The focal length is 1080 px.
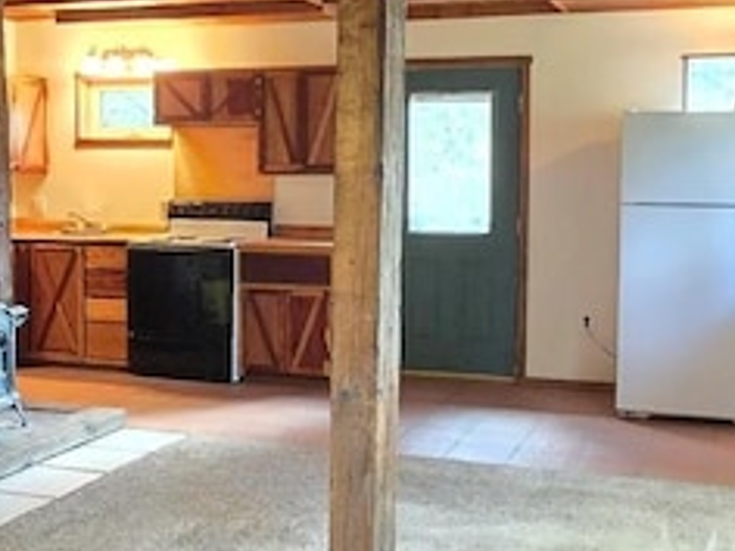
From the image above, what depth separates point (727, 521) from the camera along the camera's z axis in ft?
13.8

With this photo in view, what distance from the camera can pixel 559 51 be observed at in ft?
21.3

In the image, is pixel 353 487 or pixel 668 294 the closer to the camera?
pixel 353 487

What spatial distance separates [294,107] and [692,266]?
2764 millimetres

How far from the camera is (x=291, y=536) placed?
13.0 feet

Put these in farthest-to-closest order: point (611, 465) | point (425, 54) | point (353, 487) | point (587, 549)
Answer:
point (425, 54) → point (611, 465) → point (587, 549) → point (353, 487)

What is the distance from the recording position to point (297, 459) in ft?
16.4

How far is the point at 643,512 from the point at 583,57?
3121 millimetres

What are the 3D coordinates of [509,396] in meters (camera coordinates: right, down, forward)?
(0.83, 0.71, 6.45)

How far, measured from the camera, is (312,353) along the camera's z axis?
6.83 m

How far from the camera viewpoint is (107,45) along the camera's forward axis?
7435 millimetres

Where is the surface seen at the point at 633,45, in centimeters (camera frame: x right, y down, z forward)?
(157, -137, 636)

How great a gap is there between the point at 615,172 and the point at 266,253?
2.22 meters

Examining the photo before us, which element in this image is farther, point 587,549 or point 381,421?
point 587,549

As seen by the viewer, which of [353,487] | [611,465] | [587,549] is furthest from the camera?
[611,465]

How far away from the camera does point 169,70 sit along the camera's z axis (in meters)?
7.28

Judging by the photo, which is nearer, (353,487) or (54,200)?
(353,487)

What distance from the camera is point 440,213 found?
690 centimetres

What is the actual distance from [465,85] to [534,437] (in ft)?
7.75

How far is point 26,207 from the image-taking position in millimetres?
7929

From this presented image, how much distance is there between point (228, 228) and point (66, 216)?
1507 millimetres

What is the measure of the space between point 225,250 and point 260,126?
97 centimetres

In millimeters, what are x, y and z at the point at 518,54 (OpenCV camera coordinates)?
(926, -1366, 6592)
